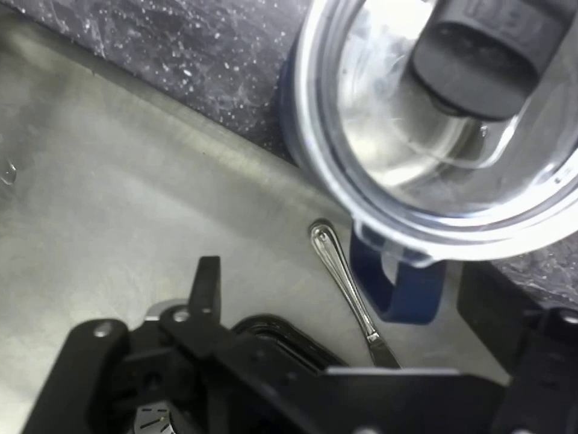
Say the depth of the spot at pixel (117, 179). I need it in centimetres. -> 35.0 cm or so.
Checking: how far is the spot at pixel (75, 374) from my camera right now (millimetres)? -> Approximately 88 mm.
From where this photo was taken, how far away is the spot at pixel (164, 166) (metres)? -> The camera is 0.349 m from the spot at pixel (164, 166).
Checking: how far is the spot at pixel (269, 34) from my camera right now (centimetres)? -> Roughly 19.8 cm from the viewpoint.
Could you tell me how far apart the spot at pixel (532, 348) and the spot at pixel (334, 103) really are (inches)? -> Roughly 2.8 in.
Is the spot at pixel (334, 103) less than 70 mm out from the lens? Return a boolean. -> false
